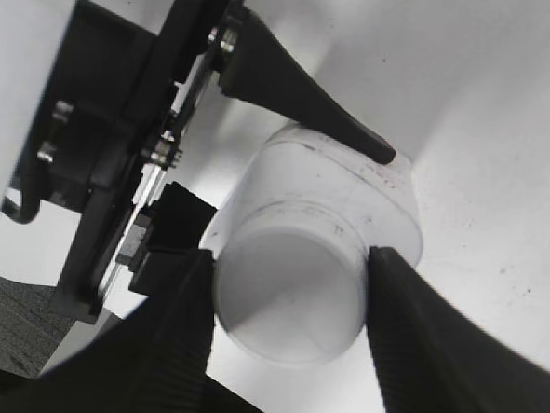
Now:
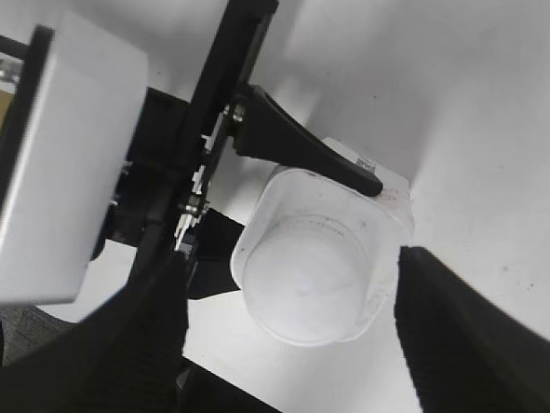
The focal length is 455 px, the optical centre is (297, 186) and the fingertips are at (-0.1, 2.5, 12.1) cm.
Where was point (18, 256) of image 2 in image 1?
out of view
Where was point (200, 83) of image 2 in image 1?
[175, 7]
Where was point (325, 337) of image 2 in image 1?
[309, 361]
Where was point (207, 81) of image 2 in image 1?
[185, 6]
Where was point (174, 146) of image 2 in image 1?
[133, 92]
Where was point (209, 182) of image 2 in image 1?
[183, 130]
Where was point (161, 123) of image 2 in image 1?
[117, 59]
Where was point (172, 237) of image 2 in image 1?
[129, 204]
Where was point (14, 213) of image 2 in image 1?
out of view
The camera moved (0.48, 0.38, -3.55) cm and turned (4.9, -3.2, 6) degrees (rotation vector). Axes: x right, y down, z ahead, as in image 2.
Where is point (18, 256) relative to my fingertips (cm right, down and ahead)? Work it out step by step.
In image 1: out of view, so can't triangulate
Depth by eye ≈ 10.9 cm
Right of the camera = (x - centre x) * depth / focal length = (18 - 297) * 10.9 / 455 = -6.7 cm
Down from the camera = (y - centre y) * depth / focal length = (256 - 186) * 10.9 / 455 = 1.7 cm
Offset = (right, down, depth) - fingertips = (-6.7, 1.7, 10.9) - (-0.1, 2.5, 12.1) = (-6.6, -0.8, -1.2) cm
Is that point where the fingertips would close? no
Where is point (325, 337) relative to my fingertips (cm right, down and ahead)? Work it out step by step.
In image 1: (309, 361)
Lens distortion: small
Without the rotation = (309, 361) rotated by (-4.9, 3.2, -6) degrees = (357, 404)
Shift in y = 404 - 337 = 67 px
Pixels from centre = 404 - 186 = 218 px
Depth = (focal length * move down - pixels from centre * move ahead) / shift = (455 * 0.38 - 218 * (-3.55)) / 67 = (172.9 - (-773.9)) / 67 = 946.8 / 67 = 14.1 cm
Right of the camera = (x - centre x) * depth / focal length = (325 - 297) * 14.1 / 455 = 0.9 cm
Down from the camera = (y - centre y) * depth / focal length = (337 - 186) * 14.1 / 455 = 4.7 cm
Offset = (right, down, depth) - fingertips = (0.9, 4.7, 14.1) - (-0.1, 2.5, 12.1) = (1.0, 2.2, 2.0) cm
Is that point where the fingertips would close? no
